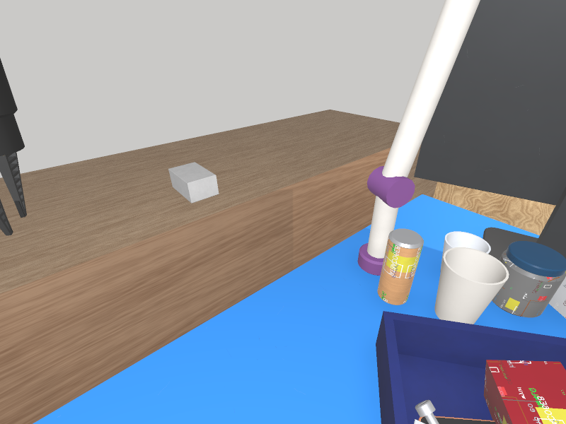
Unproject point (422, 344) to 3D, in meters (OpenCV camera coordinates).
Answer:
(0.198, 0.189, 0.407)

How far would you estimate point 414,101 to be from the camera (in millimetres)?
434

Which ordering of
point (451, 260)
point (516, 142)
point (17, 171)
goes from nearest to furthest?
1. point (17, 171)
2. point (451, 260)
3. point (516, 142)

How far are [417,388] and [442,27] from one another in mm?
491

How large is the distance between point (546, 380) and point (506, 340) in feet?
0.213

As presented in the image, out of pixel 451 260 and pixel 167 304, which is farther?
pixel 167 304

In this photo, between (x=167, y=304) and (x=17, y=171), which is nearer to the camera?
(x=17, y=171)

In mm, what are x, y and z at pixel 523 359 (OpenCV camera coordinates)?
(321, 196, 381)

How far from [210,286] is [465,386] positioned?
461 millimetres

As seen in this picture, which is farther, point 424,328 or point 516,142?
point 516,142

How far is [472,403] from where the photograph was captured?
367mm

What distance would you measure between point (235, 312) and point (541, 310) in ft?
1.669

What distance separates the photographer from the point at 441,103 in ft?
1.881

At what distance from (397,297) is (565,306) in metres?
0.273

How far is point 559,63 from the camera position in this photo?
46.0 cm

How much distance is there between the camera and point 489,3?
18.72 inches

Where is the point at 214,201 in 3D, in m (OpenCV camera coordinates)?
(-0.652, -0.104, 2.704)

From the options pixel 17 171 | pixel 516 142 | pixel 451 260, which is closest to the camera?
pixel 17 171

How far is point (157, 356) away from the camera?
43.4 cm

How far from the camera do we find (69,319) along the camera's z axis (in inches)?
17.35

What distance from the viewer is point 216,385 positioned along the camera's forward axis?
0.396 meters

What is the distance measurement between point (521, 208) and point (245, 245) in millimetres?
765

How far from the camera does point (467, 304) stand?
0.429 metres
